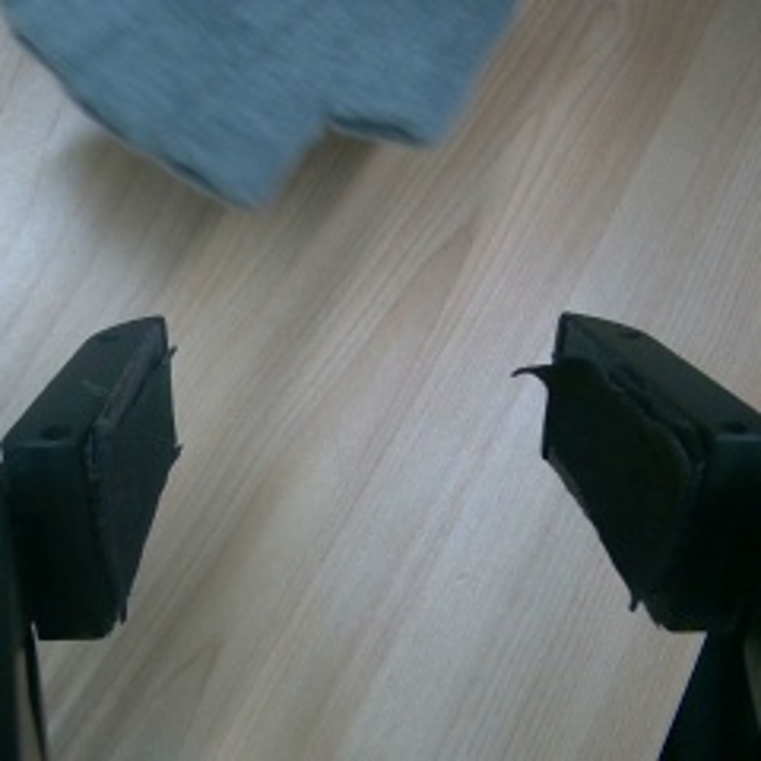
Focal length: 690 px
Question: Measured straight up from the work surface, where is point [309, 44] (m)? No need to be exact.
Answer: 0.04 meters

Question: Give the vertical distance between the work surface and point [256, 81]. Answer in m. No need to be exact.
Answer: 0.05 meters

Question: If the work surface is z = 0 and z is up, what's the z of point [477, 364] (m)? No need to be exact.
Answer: 0.00 meters

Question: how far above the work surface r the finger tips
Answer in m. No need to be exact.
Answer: 0.09 meters

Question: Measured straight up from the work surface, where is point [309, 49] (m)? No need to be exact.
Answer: 0.04 meters

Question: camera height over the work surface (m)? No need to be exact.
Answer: 0.19 meters

